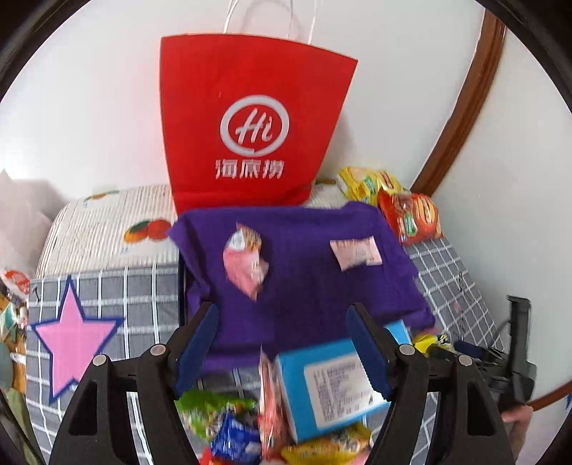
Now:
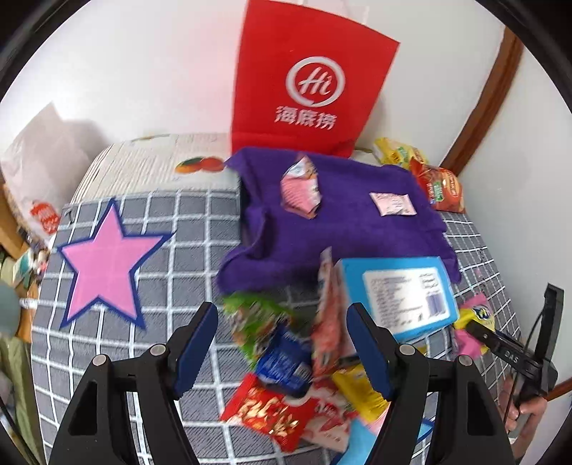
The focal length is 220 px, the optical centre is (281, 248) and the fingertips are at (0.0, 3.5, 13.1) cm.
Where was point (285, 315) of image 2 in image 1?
[229, 406]
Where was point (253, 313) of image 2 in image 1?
[195, 414]
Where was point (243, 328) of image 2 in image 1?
[190, 423]
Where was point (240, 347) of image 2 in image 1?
[193, 431]
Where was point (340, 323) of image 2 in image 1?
[282, 414]
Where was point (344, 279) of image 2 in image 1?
[282, 377]
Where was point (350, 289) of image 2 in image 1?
[287, 388]
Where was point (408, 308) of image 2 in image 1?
[355, 395]
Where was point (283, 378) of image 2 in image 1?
[236, 455]
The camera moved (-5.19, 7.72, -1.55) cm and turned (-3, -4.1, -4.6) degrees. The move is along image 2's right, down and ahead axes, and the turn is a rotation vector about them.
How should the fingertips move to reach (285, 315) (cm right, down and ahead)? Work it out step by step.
Match in image 1: (229, 406)
Lens distortion: too large to triangulate
Estimated depth ≈ 19.1 cm
Right of the camera ≈ 0.3 cm
Down from the camera ≈ 6.0 cm
Offset = (right, down, depth) − fingertips = (0.3, 6.0, 19.1) − (0.0, 3.5, 13.1) = (0.3, 2.5, 6.0) cm
Between the fingers? no
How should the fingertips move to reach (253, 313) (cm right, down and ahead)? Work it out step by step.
Match in image 1: (195, 414)
Lens distortion: too large to triangulate
Estimated depth ≈ 16.5 cm
Right of the camera ≈ -2.2 cm
Down from the camera ≈ 5.1 cm
Offset = (right, down, depth) − fingertips = (-2.2, 5.1, 16.5) − (0.0, 3.5, 13.1) = (-2.2, 1.6, 3.4) cm
Between the fingers? no
